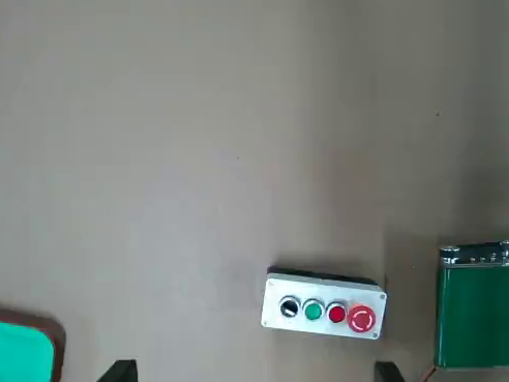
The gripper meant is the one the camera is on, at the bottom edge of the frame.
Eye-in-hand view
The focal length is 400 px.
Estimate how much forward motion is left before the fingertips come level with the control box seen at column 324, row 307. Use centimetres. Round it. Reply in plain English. The along-axis distance from the fingertips to the control box seen at column 324, row 307 works out to 39 centimetres.
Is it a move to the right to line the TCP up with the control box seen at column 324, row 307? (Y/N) Y.
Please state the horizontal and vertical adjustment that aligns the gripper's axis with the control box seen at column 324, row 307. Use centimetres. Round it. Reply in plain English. The sideways and vertical offset from the gripper's axis to the control box seen at column 324, row 307 is 6 centimetres to the right and 10 centimetres down.
